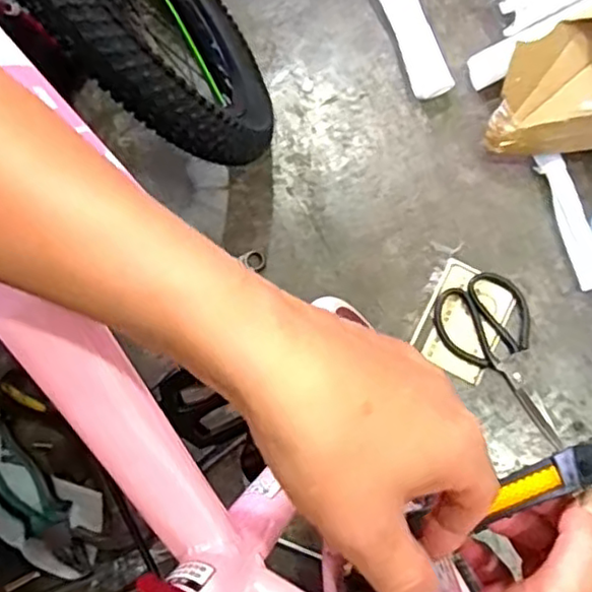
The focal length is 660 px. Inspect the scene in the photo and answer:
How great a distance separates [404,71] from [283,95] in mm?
164

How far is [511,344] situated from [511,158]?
0.241 meters

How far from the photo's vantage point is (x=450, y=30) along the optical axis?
89.5cm

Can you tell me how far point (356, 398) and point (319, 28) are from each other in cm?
78.5

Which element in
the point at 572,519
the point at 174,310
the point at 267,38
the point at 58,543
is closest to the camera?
the point at 174,310

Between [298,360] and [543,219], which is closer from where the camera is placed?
[298,360]

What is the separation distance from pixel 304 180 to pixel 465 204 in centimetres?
20.7

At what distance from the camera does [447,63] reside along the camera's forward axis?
2.910ft

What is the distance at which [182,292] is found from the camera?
0.216m

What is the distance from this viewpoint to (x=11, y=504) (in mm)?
735

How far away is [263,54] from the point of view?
2.916ft

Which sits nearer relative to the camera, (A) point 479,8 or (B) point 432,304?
(B) point 432,304

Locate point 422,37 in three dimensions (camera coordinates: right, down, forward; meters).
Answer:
(0.168, -0.342, 0.875)

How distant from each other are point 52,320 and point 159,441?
7.7cm

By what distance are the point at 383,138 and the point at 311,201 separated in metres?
0.129

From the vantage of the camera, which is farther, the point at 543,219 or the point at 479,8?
the point at 479,8

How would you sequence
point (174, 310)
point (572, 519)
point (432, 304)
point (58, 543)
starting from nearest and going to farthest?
1. point (174, 310)
2. point (572, 519)
3. point (58, 543)
4. point (432, 304)

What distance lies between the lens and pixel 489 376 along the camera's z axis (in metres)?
0.773

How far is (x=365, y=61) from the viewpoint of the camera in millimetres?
887

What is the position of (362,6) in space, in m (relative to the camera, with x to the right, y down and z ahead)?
(0.092, -0.397, 0.914)

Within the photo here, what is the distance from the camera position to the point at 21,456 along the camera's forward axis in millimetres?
756

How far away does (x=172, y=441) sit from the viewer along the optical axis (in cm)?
32.7

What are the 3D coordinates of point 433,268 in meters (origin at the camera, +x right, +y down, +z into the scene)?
(0.169, -0.033, 0.806)
